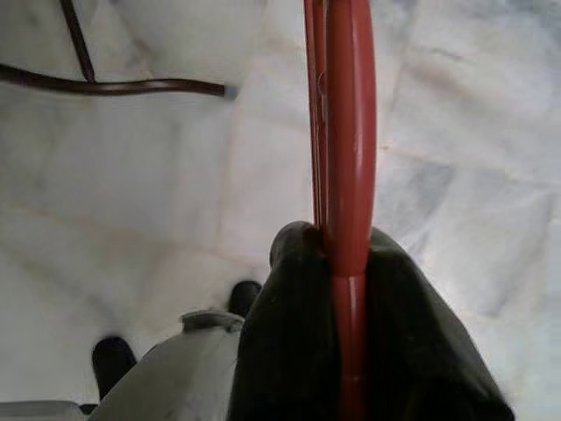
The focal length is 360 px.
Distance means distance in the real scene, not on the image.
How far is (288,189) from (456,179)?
305mm

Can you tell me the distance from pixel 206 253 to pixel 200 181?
4.97 inches

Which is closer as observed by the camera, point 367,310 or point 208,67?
point 367,310

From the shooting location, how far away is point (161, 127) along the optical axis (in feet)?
2.100

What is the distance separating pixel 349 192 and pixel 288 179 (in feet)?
1.888

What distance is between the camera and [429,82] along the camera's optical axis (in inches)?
25.76

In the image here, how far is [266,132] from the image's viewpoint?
25.22 inches

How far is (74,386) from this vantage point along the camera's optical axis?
0.613 metres

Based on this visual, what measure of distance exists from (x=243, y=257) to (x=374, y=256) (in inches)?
22.40

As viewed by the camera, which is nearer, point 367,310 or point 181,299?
point 367,310

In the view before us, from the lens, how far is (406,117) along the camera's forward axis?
0.650 meters

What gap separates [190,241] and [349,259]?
0.590m

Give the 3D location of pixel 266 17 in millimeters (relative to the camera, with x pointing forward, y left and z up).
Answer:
(653, 28, 354)

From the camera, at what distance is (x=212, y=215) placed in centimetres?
63.1

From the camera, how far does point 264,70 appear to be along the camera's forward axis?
2.122 feet

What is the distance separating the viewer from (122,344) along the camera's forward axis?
61.1cm

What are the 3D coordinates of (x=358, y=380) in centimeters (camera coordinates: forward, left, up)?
(6.4, -1.4, -3.1)

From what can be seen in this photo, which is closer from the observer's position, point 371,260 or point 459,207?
point 371,260

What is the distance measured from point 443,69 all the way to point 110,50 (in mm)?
615

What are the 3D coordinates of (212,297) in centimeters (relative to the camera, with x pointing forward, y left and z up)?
(62.2, 12.0, -15.5)

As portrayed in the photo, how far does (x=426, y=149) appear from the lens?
647 millimetres
